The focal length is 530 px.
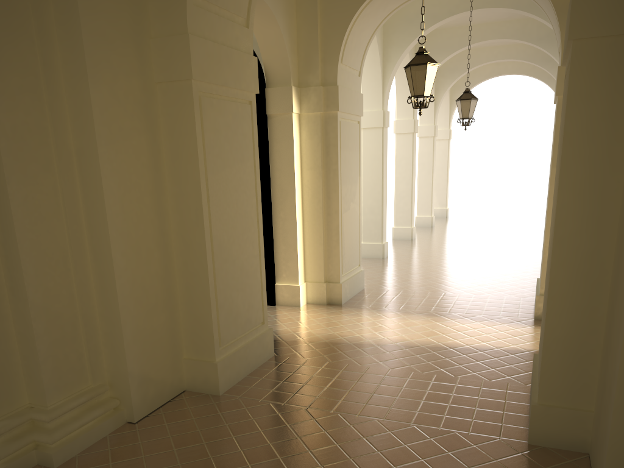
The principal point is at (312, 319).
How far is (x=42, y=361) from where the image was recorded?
5.08 metres

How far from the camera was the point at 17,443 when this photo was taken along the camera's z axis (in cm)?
496

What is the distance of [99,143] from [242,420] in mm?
3160

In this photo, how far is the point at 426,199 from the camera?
2192cm

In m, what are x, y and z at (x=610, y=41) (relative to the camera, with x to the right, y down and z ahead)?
(2.32, -2.16, 4.15)

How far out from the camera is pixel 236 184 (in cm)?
657

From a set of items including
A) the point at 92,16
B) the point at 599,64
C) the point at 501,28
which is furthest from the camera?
the point at 501,28

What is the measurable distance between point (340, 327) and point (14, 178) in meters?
5.55

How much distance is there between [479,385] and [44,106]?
5559 mm

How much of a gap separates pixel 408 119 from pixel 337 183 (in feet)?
30.2

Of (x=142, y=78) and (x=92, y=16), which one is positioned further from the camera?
(x=142, y=78)

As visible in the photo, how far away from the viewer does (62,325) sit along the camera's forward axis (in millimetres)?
5268

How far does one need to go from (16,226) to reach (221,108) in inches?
105

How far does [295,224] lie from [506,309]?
420 cm

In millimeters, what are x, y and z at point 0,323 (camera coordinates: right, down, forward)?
(-2878, 44, 4928)

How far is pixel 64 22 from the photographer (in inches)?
190

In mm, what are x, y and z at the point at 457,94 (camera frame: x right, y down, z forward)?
(6543, -10060, 23925)

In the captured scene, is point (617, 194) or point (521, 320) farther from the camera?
point (521, 320)

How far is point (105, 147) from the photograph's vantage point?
16.9ft

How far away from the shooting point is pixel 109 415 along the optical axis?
18.8 ft

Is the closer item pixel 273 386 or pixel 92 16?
pixel 92 16

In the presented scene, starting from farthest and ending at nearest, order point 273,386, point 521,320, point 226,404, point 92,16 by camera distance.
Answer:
point 521,320 → point 273,386 → point 226,404 → point 92,16

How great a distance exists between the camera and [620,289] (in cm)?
406
